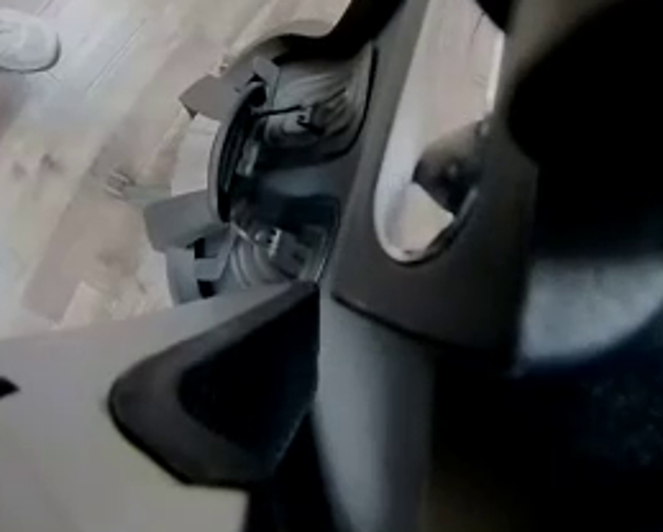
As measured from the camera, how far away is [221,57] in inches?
35.02

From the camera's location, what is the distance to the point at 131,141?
0.86 m

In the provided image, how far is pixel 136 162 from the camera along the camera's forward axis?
87.3cm

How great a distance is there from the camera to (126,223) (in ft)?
2.94

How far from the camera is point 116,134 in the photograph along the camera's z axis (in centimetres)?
83.7

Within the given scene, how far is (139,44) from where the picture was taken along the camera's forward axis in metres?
0.80

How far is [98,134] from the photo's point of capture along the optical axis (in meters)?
0.82

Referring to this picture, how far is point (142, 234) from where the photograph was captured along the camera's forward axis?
3.004ft

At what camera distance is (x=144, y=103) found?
33.27 inches
